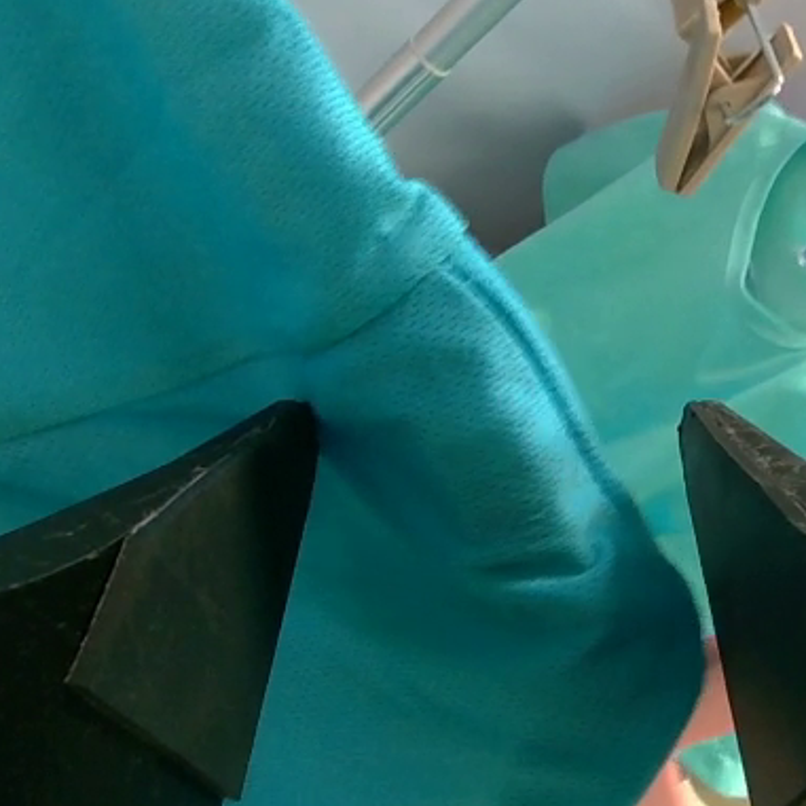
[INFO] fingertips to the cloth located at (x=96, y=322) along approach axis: 7 millimeters
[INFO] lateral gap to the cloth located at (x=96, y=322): 67 millimeters to the left
